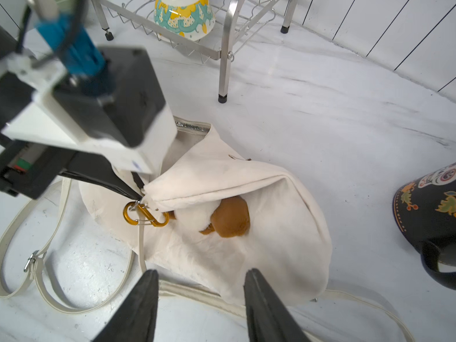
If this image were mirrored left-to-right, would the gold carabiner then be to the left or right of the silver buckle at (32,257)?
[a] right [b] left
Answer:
[b]
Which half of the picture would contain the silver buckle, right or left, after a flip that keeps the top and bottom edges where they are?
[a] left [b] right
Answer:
[b]
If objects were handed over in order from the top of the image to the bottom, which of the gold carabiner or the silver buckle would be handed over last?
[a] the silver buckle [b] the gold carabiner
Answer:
[a]
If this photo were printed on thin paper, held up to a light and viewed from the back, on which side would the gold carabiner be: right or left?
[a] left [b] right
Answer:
[b]
